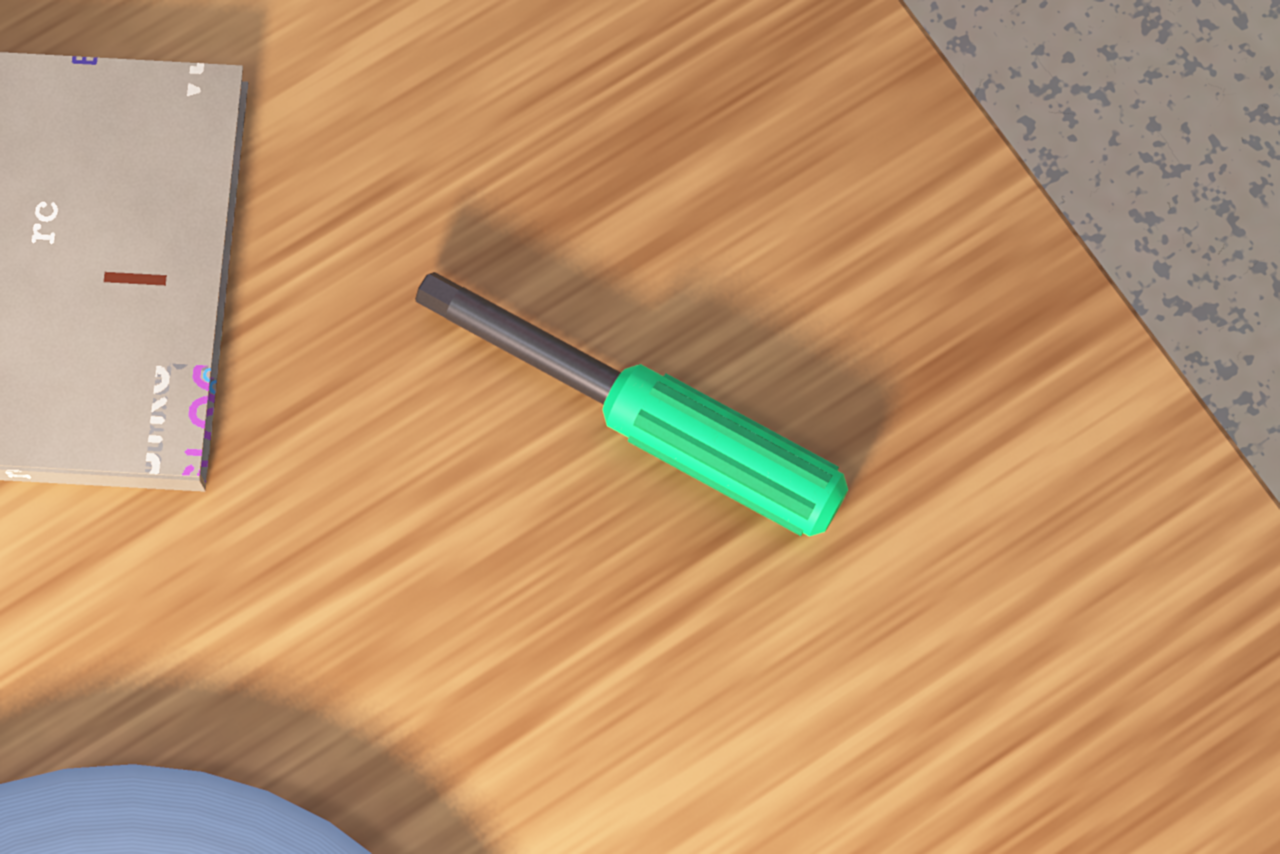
Taking depth into account, the screwdriver at (x=665, y=417) and the point at (x=556, y=358) are 0.034 m apart.
The screwdriver at (x=665, y=417) has a depth from the camera of 0.695 m.
Measured from the camera, the point at (x=825, y=2) is 0.750 m away.
The distance separating the point at (x=825, y=2) and the point at (x=335, y=415) is roughly 0.183 m.
The estimated distance from the point at (x=78, y=196) to the point at (x=160, y=466) is 0.081 m.
